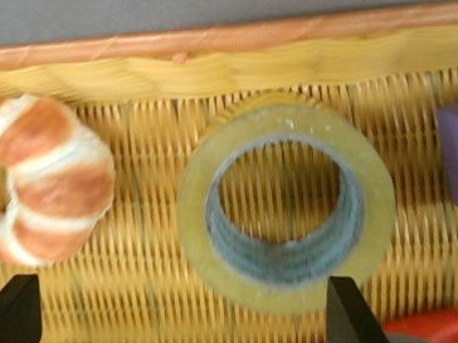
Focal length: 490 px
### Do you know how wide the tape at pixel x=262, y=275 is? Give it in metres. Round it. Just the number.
0.11

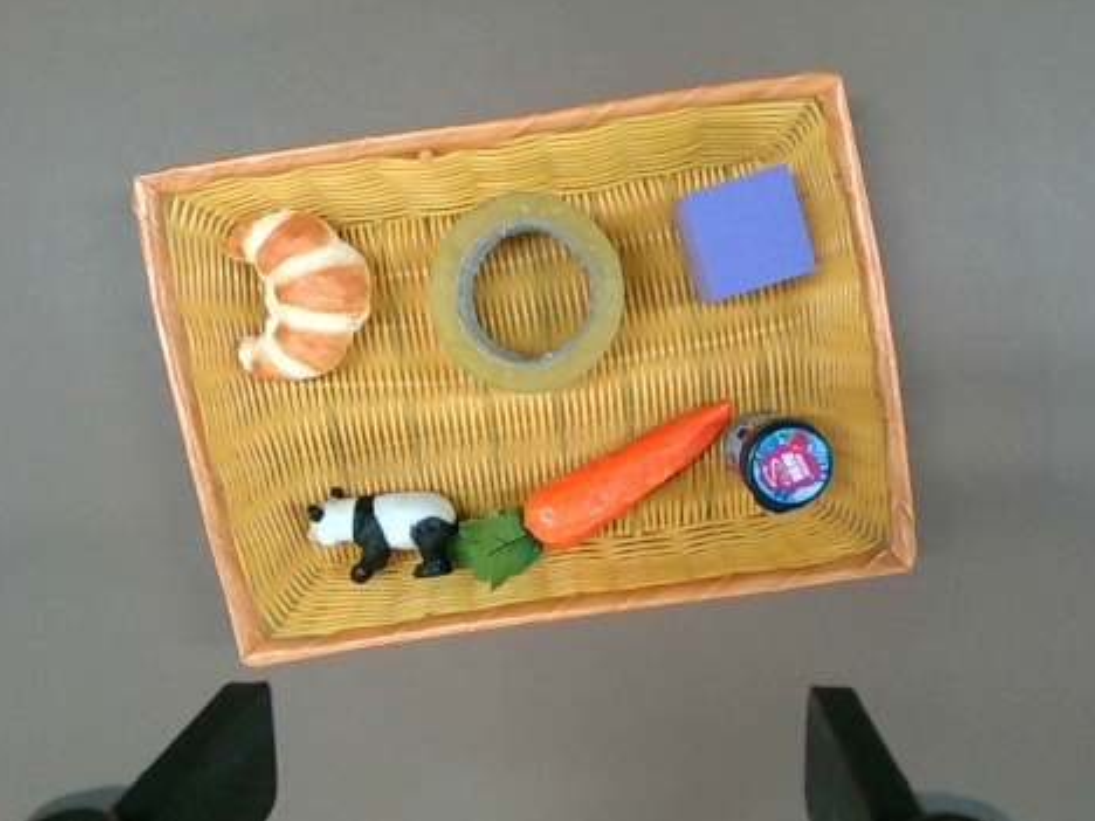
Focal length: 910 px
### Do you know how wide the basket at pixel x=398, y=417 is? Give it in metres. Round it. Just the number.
0.28

